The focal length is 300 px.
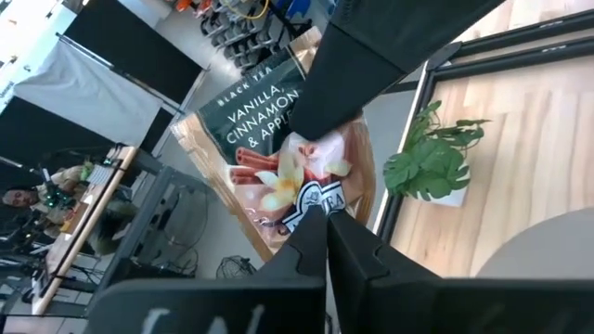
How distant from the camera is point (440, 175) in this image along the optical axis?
0.391 m

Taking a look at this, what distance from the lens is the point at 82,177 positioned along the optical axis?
2265 millimetres

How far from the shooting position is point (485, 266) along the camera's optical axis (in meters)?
0.408

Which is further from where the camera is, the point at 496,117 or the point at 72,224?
the point at 72,224

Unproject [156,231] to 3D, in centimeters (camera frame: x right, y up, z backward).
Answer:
(-127.5, -55.1, -266.4)

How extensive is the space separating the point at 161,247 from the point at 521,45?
2.877m

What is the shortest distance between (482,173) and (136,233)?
7.715ft

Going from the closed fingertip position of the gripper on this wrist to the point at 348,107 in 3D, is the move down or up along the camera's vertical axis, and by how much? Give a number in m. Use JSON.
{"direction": "up", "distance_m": 0.040}

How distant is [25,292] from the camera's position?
224.4 centimetres

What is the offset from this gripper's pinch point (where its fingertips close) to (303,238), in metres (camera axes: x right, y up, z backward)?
(-0.009, 0.001, 0.032)

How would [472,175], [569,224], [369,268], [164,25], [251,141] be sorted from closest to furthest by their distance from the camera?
[369,268], [251,141], [569,224], [472,175], [164,25]

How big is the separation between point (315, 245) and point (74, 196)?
2951mm

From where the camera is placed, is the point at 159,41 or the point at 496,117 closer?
the point at 496,117

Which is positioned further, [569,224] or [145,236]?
[145,236]

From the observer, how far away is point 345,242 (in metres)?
0.077

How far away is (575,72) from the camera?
44.8cm

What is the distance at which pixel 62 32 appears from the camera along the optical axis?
12.250 ft

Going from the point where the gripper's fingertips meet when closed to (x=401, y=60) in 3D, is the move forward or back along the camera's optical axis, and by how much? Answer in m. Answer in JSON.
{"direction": "back", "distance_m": 0.018}

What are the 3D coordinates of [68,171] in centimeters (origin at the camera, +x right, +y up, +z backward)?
(-180.1, -1.2, -231.5)

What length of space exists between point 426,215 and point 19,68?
15.907 ft

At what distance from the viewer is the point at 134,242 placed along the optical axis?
2.192 meters

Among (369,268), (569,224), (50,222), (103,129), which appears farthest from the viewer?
(103,129)

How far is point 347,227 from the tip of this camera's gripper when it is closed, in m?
0.024

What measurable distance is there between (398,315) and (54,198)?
3059 mm

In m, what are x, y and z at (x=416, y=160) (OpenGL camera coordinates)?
(0.159, 0.013, -0.407)

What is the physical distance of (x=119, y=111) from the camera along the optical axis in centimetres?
415.3

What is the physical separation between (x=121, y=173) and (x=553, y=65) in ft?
7.730
